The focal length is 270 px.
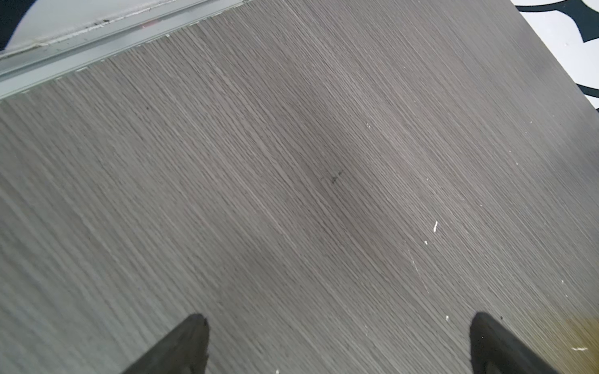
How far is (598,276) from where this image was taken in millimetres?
267

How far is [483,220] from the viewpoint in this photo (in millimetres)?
242

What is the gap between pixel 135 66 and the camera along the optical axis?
0.198 meters

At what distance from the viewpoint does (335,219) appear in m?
0.202

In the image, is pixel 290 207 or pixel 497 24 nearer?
pixel 290 207

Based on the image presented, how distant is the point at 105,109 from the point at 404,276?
9.12 inches

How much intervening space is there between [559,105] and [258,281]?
460 mm

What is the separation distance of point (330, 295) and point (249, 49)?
191 millimetres

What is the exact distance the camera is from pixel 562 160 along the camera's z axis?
30.9 cm

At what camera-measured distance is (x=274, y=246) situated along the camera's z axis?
185mm

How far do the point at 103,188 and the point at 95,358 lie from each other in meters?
0.083

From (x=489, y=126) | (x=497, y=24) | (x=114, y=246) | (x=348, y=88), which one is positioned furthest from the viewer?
(x=497, y=24)

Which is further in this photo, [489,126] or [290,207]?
[489,126]

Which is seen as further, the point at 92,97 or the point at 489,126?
the point at 489,126

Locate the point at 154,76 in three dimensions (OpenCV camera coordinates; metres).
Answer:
(-0.099, -0.072, 0.200)

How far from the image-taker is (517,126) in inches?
11.91

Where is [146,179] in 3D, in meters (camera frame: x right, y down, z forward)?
(-0.093, -0.005, 0.178)

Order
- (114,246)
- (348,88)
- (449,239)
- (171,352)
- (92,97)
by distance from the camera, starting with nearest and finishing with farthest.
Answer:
1. (171,352)
2. (114,246)
3. (92,97)
4. (449,239)
5. (348,88)

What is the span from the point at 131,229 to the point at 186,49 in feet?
0.420

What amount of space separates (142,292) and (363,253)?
0.140 m

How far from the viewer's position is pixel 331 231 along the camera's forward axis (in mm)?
198

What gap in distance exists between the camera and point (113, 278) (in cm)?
15.9

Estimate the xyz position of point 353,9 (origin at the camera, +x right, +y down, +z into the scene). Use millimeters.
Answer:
(58, -175, 278)
